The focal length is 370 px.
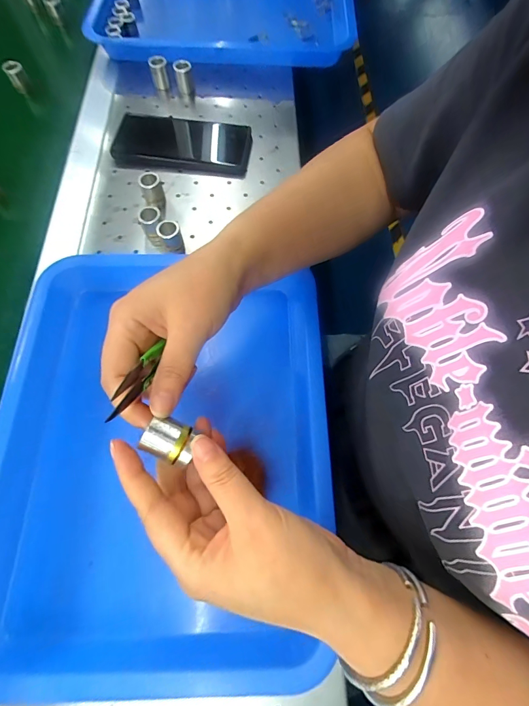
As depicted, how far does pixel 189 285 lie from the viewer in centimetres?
21.0

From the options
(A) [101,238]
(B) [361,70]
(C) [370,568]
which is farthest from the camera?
(B) [361,70]

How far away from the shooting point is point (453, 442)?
0.664 ft

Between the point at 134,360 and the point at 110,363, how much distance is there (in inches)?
0.49

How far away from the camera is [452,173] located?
0.217 m

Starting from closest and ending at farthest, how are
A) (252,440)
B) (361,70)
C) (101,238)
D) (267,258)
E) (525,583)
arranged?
(525,583)
(267,258)
(252,440)
(101,238)
(361,70)

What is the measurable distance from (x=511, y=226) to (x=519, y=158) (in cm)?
3.5

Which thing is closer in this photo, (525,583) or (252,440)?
(525,583)

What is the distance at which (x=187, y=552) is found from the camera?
0.187 metres

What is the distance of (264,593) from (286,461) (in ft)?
0.463

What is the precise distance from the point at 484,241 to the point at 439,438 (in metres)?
0.111

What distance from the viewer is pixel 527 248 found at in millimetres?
175

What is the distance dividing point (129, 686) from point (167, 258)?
0.318 m

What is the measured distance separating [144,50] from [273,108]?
0.208m

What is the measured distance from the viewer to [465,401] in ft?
0.659

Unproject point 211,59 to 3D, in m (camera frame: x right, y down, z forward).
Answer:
(-0.075, -0.413, 0.493)

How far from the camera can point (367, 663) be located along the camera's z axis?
18.6 centimetres

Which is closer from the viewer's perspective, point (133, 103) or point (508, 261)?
point (508, 261)

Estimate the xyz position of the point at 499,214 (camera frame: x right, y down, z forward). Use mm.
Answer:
(121, -72, 184)

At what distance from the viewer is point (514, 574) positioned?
0.178 metres

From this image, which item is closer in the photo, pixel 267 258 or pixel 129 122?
pixel 267 258

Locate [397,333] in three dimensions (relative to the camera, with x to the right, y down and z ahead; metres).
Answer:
(0.087, -0.014, 0.241)

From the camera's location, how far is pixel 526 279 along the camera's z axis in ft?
0.578
